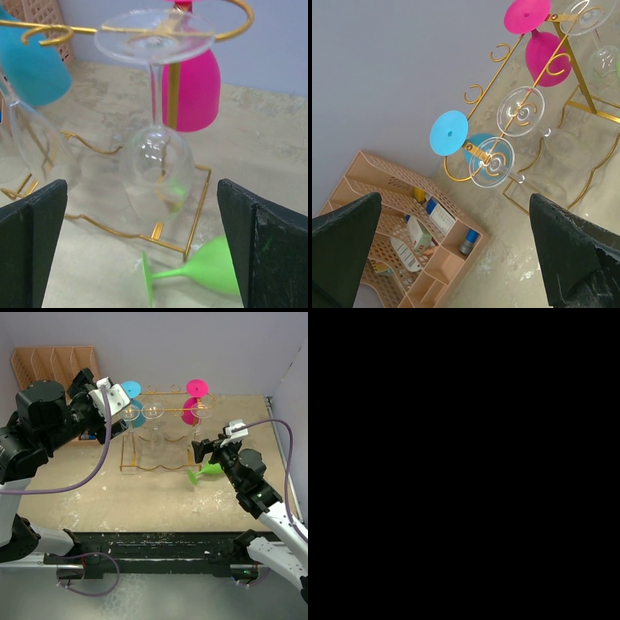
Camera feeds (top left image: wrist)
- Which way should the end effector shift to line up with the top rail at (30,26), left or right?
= left
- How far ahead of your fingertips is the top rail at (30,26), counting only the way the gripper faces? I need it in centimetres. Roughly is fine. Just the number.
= 12
